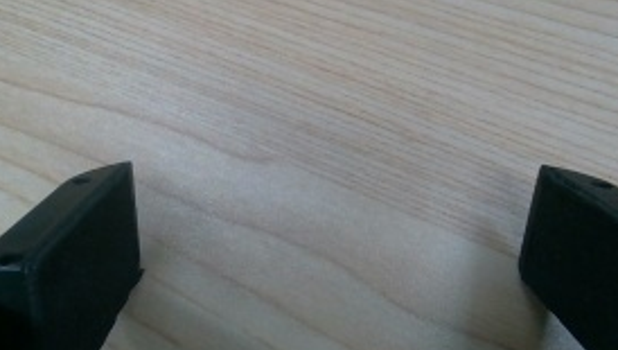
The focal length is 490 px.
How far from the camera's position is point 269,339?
0.095 m

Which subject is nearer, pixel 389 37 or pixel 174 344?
pixel 174 344

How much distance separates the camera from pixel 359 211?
0.108m

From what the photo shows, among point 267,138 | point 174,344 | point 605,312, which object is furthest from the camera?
point 267,138

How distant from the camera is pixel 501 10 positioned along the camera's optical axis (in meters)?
0.138

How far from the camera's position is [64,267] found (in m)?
0.062

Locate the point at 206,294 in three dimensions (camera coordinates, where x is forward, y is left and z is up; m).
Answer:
(0.098, 0.021, -0.024)

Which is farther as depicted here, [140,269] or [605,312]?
[140,269]

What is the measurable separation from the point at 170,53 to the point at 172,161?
32 millimetres

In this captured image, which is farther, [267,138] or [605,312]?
[267,138]

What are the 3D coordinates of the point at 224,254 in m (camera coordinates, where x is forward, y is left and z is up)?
(0.102, 0.018, -0.017)

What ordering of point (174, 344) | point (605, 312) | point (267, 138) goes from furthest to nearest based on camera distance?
point (267, 138) > point (174, 344) > point (605, 312)

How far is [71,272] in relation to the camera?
6.4 cm

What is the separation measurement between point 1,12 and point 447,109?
4.85 inches

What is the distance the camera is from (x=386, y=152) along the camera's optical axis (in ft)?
0.379

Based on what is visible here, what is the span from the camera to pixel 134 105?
0.118 metres

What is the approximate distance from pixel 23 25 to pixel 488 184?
0.126m

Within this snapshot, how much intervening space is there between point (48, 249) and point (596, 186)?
8.2cm

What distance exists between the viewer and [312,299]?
9.9cm

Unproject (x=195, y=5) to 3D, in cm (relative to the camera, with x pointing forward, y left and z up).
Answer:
(13.4, 3.2, 4.7)

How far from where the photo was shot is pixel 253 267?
10.1cm

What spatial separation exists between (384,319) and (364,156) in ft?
0.121

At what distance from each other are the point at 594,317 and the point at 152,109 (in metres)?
0.099
